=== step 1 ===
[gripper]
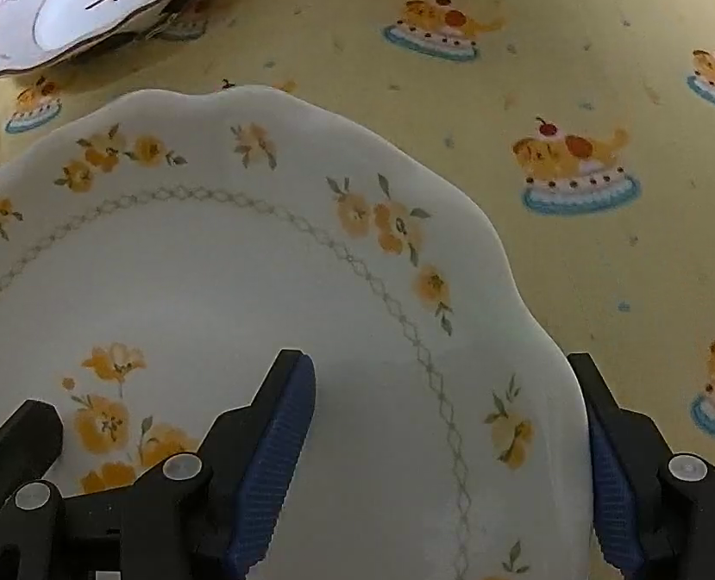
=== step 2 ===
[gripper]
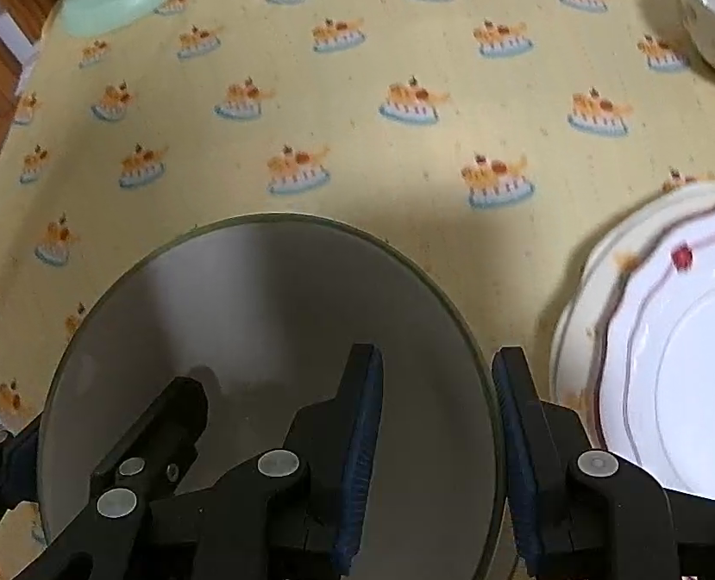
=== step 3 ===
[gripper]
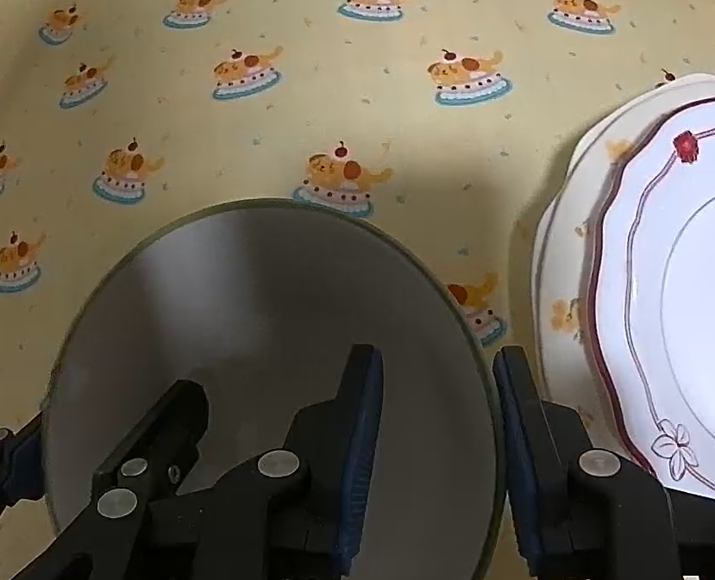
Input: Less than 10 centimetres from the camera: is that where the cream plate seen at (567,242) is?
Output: No
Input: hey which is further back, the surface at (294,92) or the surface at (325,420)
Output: surface at (294,92)
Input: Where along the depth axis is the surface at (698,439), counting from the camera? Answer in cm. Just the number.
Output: 14.4
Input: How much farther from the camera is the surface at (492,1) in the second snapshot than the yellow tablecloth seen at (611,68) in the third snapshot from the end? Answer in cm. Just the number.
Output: 17.2
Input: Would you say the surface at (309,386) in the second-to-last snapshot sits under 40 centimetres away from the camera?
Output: Yes
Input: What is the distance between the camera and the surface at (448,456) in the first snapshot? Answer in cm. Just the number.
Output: 11.2
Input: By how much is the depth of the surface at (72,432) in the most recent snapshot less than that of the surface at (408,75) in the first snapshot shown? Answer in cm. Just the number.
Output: 3.5
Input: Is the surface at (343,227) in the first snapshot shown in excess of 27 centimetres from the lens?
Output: No
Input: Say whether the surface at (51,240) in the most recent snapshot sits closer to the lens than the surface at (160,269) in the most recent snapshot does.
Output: No
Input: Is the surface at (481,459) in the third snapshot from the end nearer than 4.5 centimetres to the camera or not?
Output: No
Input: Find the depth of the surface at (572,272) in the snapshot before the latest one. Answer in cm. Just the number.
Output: 25.5
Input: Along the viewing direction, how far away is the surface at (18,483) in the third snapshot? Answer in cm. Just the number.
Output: 12.0
